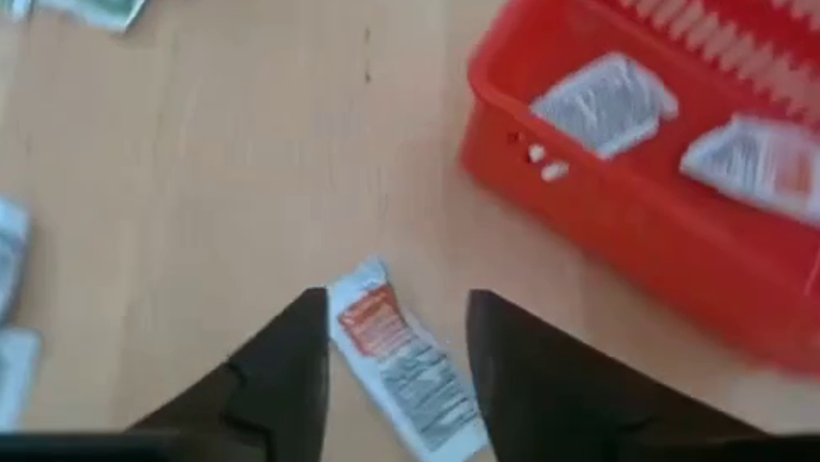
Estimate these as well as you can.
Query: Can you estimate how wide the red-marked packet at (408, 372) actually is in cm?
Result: 2.7
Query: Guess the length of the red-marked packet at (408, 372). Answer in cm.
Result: 6.5
